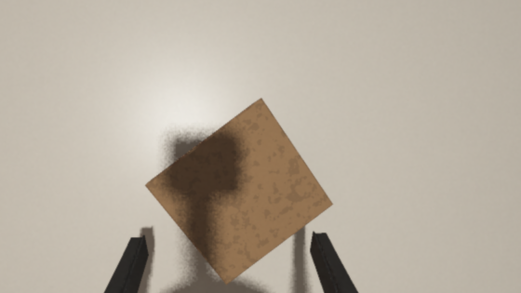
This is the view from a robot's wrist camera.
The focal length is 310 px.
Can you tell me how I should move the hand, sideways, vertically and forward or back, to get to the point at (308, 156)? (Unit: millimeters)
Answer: In the end effector's own frame, reaching the point at (308, 156) takes a move of 44 mm right, 23 mm up and 44 mm forward.
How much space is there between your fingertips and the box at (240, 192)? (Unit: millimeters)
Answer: The distance separating the box at (240, 192) from the fingertips is 24 mm.
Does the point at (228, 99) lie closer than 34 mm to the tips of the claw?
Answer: No
